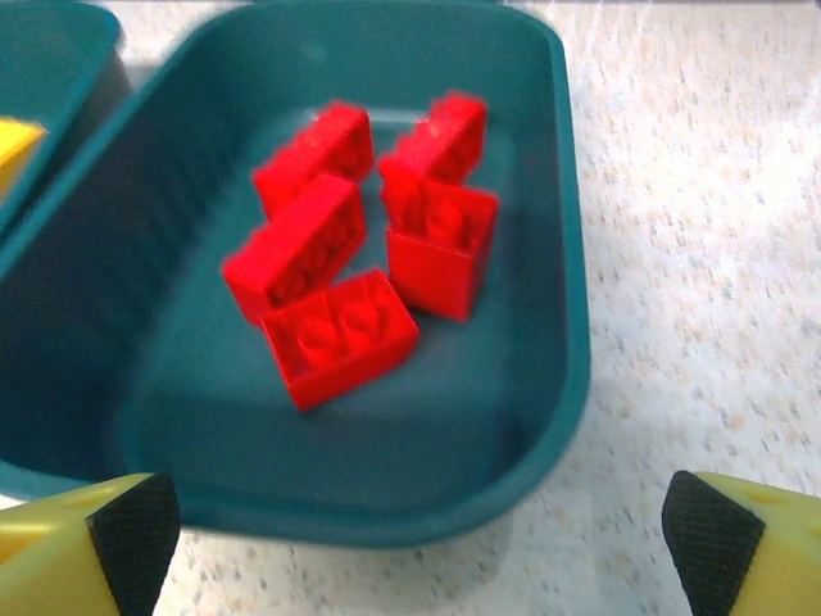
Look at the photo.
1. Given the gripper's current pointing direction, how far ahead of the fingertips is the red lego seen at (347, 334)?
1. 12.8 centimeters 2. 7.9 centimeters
2.
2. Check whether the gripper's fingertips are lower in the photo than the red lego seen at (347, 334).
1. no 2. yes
2.
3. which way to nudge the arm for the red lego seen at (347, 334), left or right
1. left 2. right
1.
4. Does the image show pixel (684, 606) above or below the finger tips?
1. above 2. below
2.
